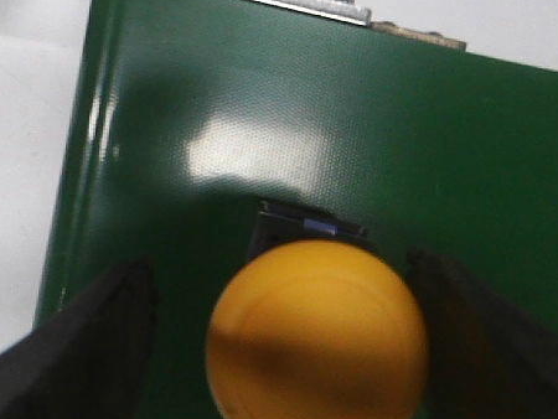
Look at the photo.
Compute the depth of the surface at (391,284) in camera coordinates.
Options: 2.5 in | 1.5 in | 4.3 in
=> 4.3 in
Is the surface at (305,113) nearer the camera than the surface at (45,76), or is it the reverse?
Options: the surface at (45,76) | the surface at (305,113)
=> the surface at (305,113)
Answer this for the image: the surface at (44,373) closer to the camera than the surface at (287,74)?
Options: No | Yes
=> Yes
